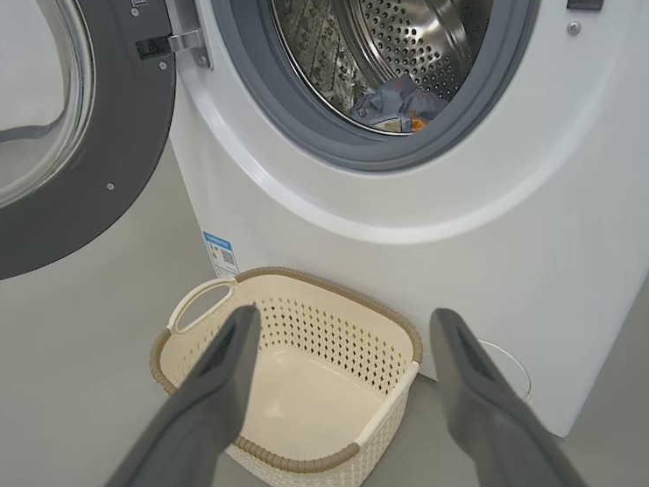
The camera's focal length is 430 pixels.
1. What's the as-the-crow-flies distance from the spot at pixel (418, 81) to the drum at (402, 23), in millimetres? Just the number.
90
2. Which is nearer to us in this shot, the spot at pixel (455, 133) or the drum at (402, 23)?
spot at pixel (455, 133)
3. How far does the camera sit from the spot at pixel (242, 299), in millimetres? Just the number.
577
